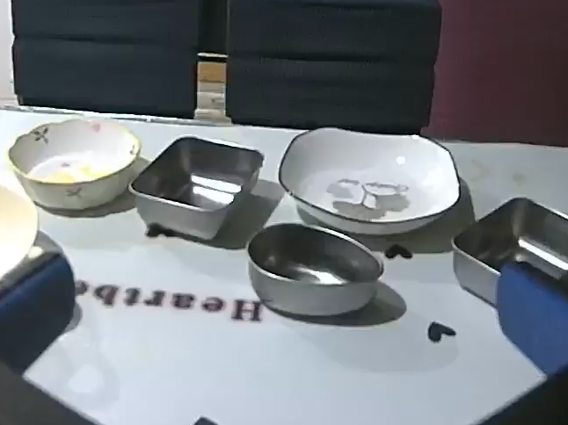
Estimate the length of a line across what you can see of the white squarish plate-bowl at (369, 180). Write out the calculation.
Real size ≈ 19.8 cm
Edge pixels: (279, 175), (458, 191)
Apparent size = √((458 - 279)² + (191 - 175)²) = 180 px
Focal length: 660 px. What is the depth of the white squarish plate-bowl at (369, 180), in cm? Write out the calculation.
Distance from the camera = focal length · real size / apparent size = 660 · 19.8 / 180 = 72.6 cm
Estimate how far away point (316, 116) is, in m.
1.25
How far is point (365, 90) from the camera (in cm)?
122.1
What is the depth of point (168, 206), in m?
0.63
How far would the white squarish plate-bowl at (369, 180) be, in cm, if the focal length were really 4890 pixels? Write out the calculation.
Distance from the camera = focal length · real size / apparent size = 4890 · 19.8 / 180 = 537.9 cm
